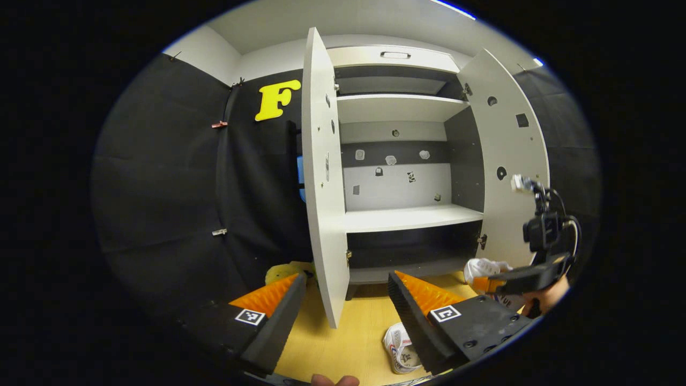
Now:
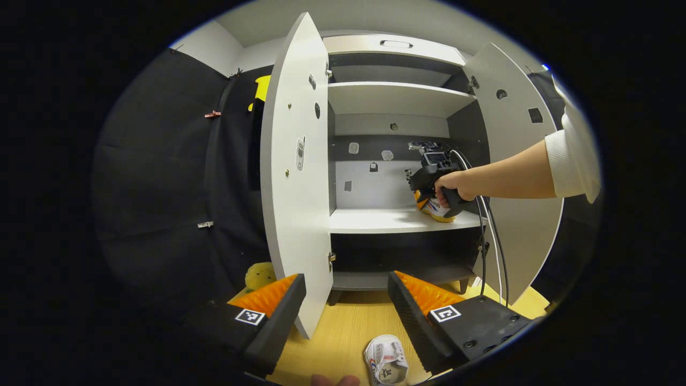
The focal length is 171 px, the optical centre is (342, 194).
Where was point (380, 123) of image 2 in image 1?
[383, 130]
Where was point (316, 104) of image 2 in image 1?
[332, 120]
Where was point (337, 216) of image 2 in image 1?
[349, 218]
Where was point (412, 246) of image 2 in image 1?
[418, 242]
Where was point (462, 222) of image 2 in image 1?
[461, 217]
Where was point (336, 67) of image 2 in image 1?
[340, 79]
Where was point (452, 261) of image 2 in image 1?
[454, 254]
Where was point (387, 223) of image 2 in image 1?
[393, 222]
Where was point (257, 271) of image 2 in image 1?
[276, 273]
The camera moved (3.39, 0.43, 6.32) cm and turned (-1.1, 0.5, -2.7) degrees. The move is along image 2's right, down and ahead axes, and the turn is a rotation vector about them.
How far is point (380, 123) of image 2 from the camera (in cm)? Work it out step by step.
Same point in image 1: (383, 130)
Lens distortion: too large to triangulate
Estimated depth ≈ 62.4 cm
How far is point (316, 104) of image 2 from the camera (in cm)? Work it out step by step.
Same point in image 1: (332, 120)
Lens distortion: too large to triangulate
Estimated depth ≈ 30.3 cm
